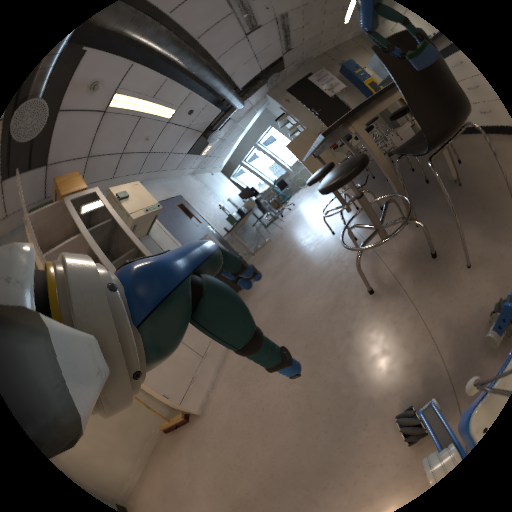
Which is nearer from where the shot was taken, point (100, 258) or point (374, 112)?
point (374, 112)

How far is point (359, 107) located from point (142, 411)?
8.794 feet

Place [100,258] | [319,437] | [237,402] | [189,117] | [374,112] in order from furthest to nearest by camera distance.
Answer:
[189,117]
[100,258]
[237,402]
[374,112]
[319,437]

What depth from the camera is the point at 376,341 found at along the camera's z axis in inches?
21.10

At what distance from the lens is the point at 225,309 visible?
83mm

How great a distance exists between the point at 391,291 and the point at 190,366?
55.21 inches

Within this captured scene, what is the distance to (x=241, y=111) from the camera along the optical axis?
318.6 cm

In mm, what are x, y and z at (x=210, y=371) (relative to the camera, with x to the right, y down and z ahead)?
(-370, 940, 1177)

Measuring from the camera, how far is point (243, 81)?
2.12m

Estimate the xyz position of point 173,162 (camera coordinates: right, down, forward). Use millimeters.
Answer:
(-1771, -2007, 3100)

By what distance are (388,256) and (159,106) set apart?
2970mm

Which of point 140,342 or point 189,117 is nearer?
point 140,342

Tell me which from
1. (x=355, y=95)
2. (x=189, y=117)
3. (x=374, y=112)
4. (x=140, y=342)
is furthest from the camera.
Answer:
(x=355, y=95)

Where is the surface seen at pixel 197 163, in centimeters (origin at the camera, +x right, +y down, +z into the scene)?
(-156.7, -247.8, 406.2)

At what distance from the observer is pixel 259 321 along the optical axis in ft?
4.71

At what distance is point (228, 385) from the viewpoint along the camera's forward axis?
0.99 meters

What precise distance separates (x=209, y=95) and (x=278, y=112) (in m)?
2.70

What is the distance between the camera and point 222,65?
4.731 feet

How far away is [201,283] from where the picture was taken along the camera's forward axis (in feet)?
0.28

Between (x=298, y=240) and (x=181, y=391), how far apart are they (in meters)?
2.10

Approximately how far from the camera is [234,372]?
3.538ft

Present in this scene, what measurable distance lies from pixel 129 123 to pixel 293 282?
2.73 metres

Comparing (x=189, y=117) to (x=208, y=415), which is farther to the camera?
(x=189, y=117)
